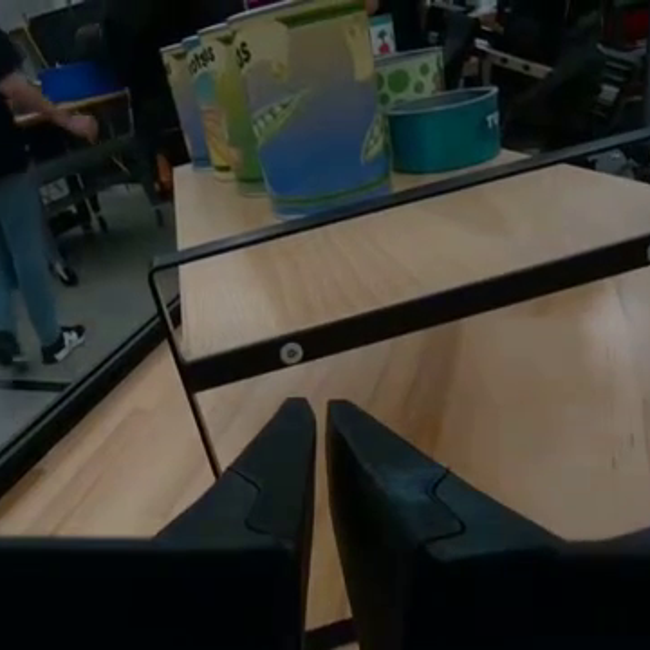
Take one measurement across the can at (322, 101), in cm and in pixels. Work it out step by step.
True size: about 6.1 cm
Opposite edges: (252, 117), (374, 91)
Size in pixels = sqrt((374 - 252)^2 + (117 - 91)^2) = 125 px
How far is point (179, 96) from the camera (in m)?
0.47
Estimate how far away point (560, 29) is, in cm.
47.8
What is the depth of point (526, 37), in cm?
48.7
